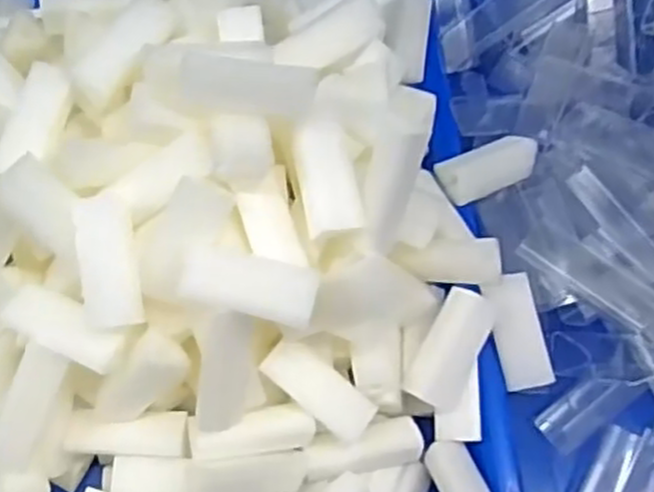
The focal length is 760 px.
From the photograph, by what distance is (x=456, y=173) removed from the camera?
33.7 centimetres

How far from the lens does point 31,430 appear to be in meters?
0.25

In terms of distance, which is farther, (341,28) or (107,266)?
(341,28)

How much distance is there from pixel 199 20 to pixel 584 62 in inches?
7.21

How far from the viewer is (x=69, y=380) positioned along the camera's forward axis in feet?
0.95

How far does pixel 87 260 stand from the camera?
25.7 centimetres

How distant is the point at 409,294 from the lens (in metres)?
0.30

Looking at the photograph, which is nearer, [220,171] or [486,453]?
[220,171]

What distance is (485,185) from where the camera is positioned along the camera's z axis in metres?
0.34

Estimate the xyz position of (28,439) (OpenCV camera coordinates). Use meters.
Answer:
(-0.105, 0.068, 0.254)

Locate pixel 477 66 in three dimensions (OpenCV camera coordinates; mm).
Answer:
(74, -89, 403)

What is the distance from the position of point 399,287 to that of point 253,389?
0.219 feet

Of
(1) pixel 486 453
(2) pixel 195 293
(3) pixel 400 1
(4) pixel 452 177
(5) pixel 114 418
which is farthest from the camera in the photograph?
(3) pixel 400 1

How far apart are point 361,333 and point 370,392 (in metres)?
0.03

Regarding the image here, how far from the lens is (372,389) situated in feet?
0.96

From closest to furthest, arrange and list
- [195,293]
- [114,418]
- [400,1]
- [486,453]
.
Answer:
1. [195,293]
2. [114,418]
3. [486,453]
4. [400,1]

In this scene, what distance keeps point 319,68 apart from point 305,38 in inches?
0.50

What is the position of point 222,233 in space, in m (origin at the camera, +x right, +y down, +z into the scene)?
(-0.037, -0.004, 0.267)

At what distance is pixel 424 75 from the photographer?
1.221 ft

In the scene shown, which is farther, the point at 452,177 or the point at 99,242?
the point at 452,177

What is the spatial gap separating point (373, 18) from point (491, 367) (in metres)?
0.15

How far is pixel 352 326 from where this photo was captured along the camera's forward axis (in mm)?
284

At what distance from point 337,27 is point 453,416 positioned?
0.16m
